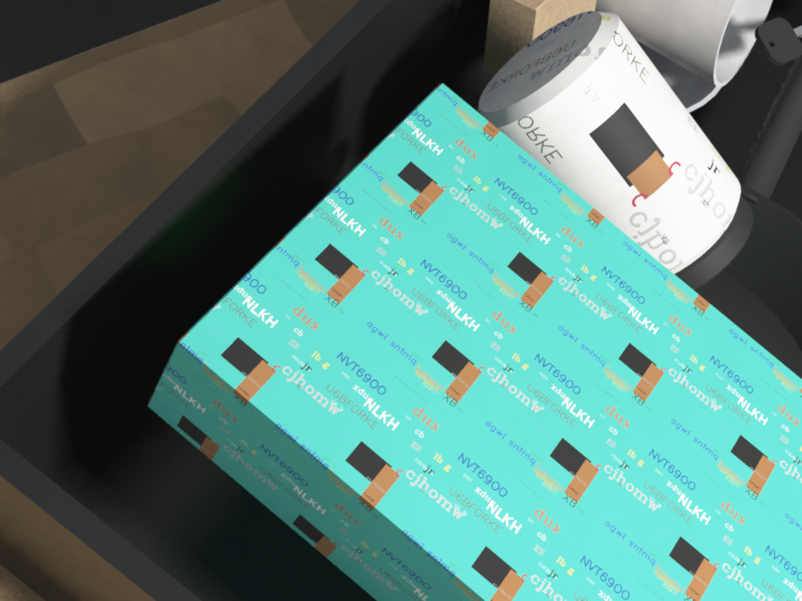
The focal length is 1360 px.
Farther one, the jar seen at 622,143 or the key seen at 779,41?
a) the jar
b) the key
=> b
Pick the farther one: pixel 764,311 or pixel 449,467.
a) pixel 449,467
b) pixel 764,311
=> b
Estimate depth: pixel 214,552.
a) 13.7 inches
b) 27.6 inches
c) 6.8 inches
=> b
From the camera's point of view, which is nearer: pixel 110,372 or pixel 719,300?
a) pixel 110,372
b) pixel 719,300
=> a
